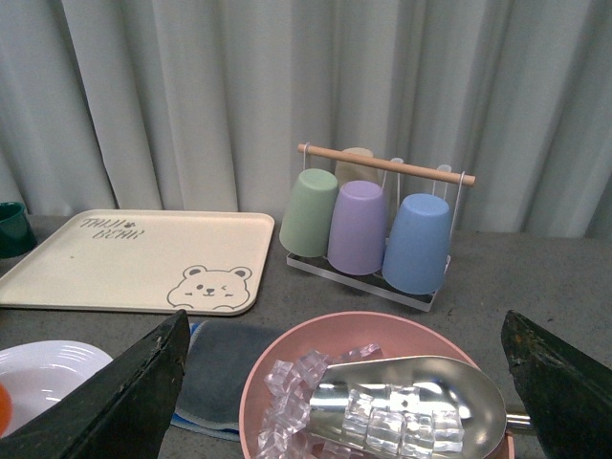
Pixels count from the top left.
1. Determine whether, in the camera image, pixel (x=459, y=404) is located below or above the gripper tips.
Below
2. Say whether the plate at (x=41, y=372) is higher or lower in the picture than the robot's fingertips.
Lower
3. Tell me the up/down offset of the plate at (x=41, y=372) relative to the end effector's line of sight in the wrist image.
262 mm down
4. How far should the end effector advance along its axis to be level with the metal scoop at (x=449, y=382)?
124 mm
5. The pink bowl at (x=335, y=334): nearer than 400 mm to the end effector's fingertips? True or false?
True
